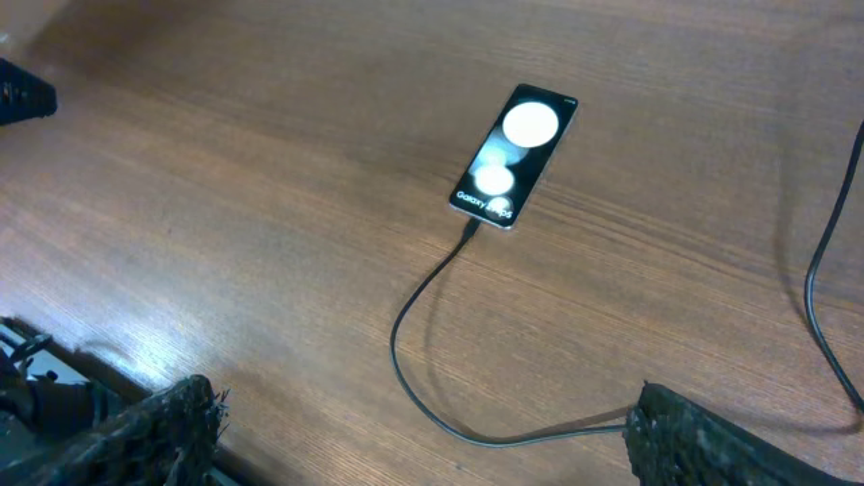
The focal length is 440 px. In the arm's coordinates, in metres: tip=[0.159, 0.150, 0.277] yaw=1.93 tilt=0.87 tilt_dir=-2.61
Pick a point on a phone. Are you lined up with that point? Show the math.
Phone: at (496, 182)
Spot straight below the gripper: (499, 429)
Offset right in the image ≈ 0.011 m
Offset up in the image ≈ 0.230 m
Image right, in the arm's axes = (cos(yaw), sin(yaw)) = (cos(1.93), sin(1.93)) = (-0.352, 0.936)
Image up, in the arm's axes = (-sin(yaw), cos(yaw)) = (-0.936, -0.352)
Move = offset right × image right + offset up × image up = 0.011 × (-0.352, 0.936) + 0.230 × (-0.936, -0.352) = (-0.219, -0.071) m
New position = tip + move = (0.159, 0.150) + (-0.219, -0.071) = (-0.060, 0.079) m
Distance to move = √((-0.219)² + (-0.071)²) = 0.230 m
Lined up (within 0.02 m)? 0.230 ≥ 0.02, so no
